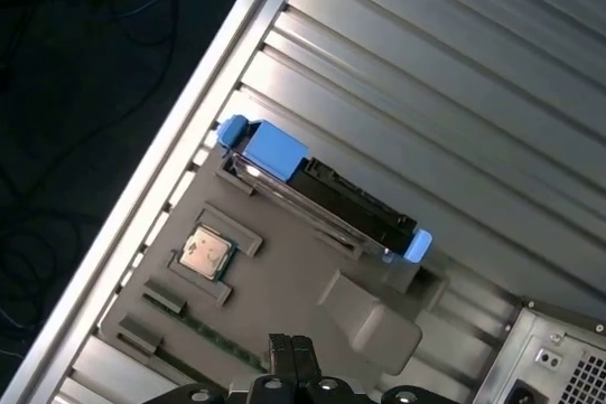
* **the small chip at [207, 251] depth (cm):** 35.3
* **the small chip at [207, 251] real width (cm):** 3.6
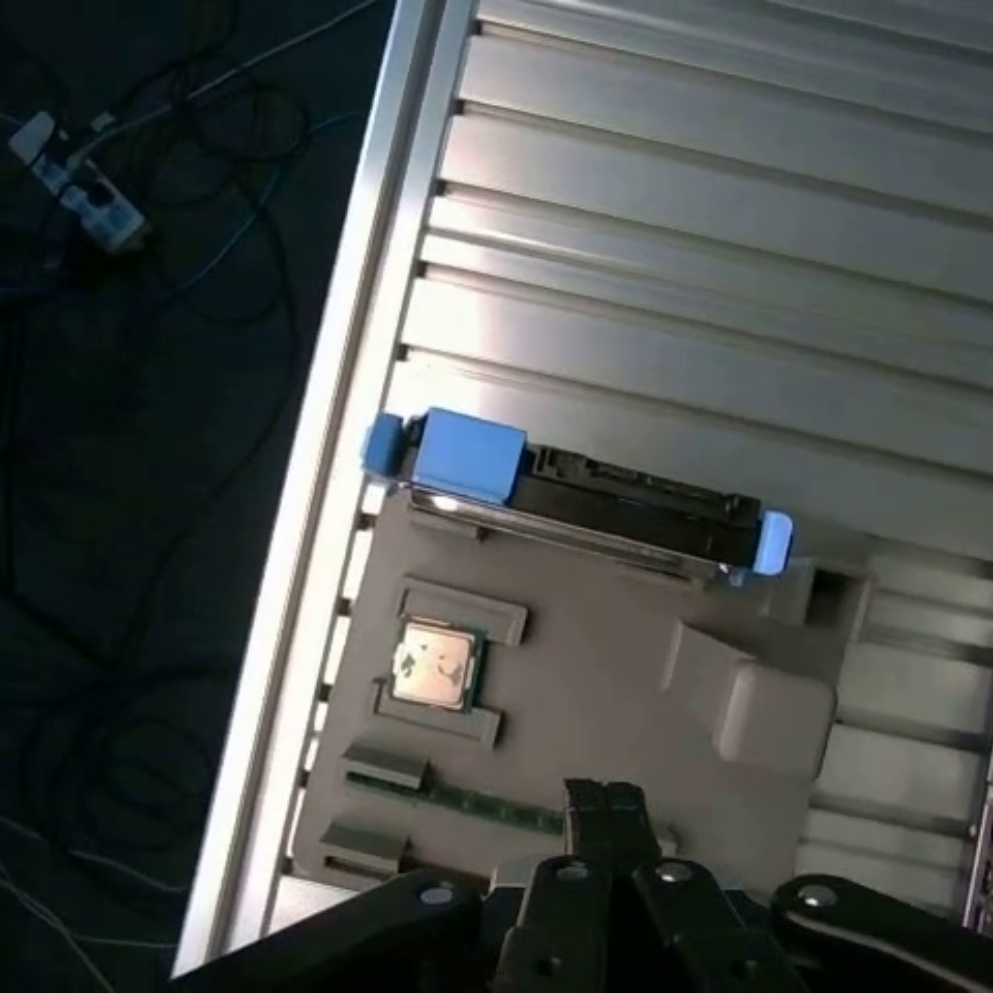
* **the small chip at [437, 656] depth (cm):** 35.2
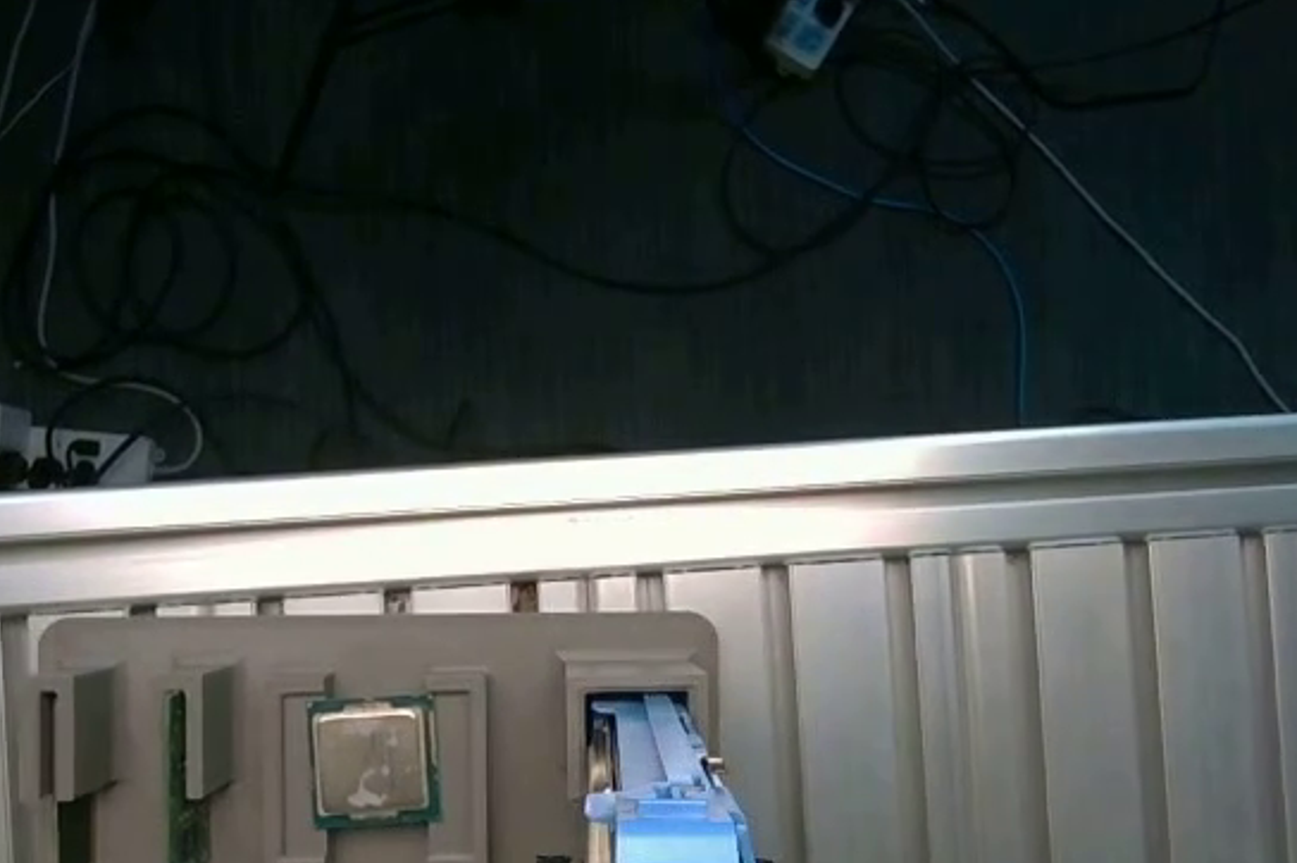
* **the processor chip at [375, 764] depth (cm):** 27.6
